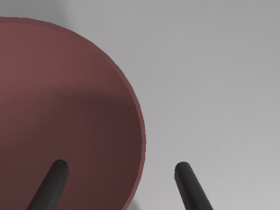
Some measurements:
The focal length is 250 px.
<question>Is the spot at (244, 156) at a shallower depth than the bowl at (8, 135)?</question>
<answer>no</answer>
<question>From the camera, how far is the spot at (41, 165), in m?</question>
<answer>0.168 meters</answer>
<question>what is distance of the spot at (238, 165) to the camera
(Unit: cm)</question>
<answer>25.4 centimeters</answer>
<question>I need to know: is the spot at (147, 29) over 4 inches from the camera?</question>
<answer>yes</answer>
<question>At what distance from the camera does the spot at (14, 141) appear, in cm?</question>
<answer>16.1 centimeters</answer>
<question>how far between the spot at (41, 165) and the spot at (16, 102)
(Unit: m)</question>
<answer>0.045 meters</answer>
